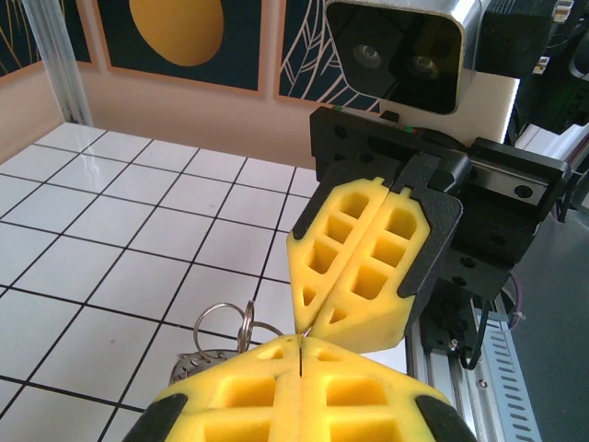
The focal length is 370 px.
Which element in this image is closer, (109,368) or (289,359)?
(289,359)

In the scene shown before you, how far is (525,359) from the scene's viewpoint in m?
0.453

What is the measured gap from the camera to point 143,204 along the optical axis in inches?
23.43

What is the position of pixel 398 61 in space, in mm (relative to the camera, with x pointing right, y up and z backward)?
(32, 50, -111)

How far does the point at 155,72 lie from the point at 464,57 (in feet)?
2.485

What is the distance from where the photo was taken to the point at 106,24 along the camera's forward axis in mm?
690

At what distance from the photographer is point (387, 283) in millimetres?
120

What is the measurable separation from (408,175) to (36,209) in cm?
61.2

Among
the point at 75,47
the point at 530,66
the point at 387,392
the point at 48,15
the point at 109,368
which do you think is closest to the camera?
the point at 387,392

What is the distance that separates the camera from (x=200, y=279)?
19.47 inches

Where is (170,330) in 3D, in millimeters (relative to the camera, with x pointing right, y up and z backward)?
(-146, -128, -433)

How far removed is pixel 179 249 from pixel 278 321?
0.186 metres

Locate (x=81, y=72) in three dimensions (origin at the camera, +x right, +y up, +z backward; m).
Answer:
(-0.445, 0.317, -0.759)

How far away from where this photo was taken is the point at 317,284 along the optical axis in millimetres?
126

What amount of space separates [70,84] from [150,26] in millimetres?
232

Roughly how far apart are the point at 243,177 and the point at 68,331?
37.7cm

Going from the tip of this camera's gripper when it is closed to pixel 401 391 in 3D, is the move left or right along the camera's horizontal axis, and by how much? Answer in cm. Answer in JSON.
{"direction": "right", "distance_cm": 1.8}

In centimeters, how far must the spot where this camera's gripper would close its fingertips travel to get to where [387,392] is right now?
3.3

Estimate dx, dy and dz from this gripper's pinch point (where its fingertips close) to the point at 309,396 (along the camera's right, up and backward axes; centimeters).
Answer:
(0.2, 0.4, 3.0)

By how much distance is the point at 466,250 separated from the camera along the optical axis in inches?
6.34

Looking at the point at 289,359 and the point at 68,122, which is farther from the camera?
the point at 68,122

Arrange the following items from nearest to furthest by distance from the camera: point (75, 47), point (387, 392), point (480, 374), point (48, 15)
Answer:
1. point (387, 392)
2. point (480, 374)
3. point (48, 15)
4. point (75, 47)

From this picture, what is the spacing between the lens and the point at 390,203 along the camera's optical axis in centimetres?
13.1

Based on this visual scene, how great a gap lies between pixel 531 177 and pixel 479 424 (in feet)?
1.197

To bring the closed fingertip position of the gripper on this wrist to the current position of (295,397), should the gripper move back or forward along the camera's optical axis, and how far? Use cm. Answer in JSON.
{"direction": "back", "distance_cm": 3.0}

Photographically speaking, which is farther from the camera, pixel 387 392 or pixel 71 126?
pixel 71 126

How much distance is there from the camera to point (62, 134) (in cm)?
72.4
